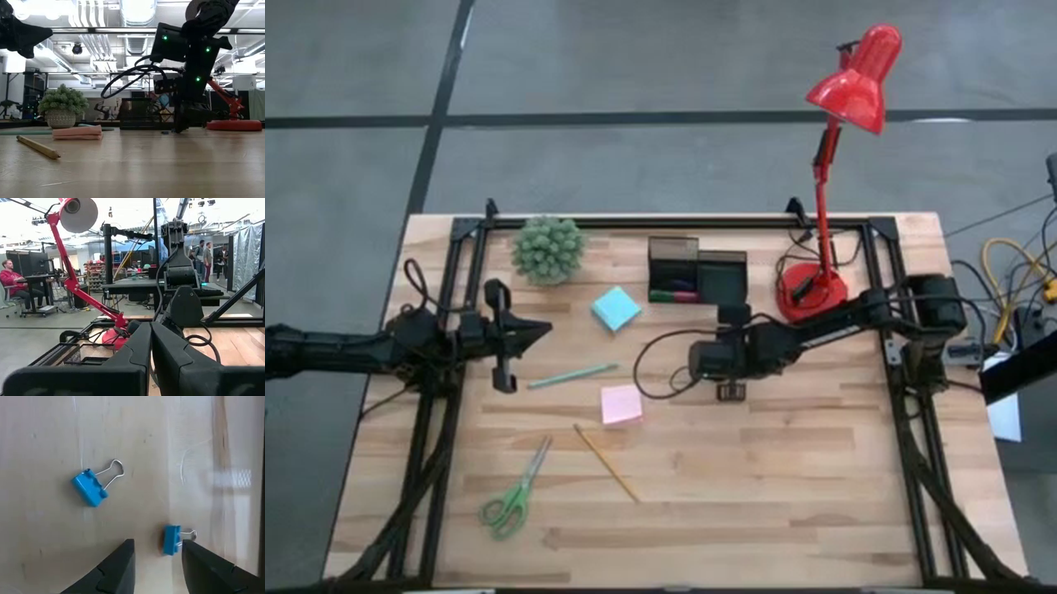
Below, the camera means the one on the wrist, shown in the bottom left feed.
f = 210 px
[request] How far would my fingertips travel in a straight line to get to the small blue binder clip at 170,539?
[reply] About 0.7 centimeters.
